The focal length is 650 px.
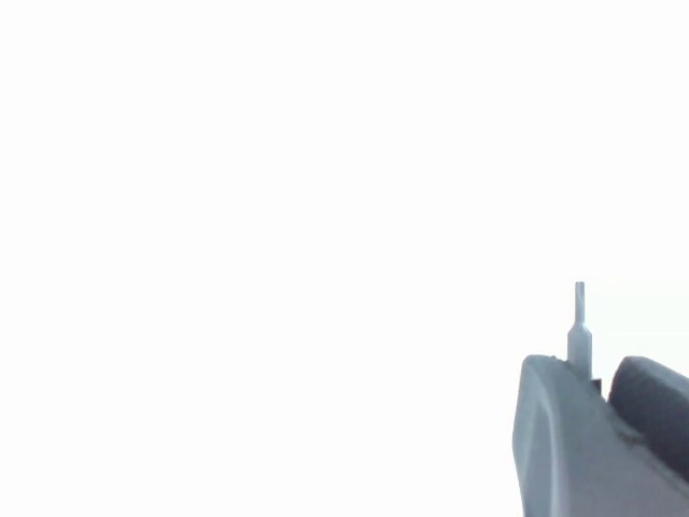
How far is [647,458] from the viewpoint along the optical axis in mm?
82

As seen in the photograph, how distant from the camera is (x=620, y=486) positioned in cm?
7.6

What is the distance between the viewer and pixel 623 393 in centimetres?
10.3

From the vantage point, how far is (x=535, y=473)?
10.3cm

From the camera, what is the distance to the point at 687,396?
0.318 feet

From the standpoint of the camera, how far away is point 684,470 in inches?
3.52

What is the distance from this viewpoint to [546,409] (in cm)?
9.7

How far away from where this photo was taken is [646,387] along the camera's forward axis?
101 millimetres

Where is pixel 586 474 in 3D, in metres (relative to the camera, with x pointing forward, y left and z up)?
(0.078, -0.029, -0.024)

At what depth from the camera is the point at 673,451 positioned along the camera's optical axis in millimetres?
91
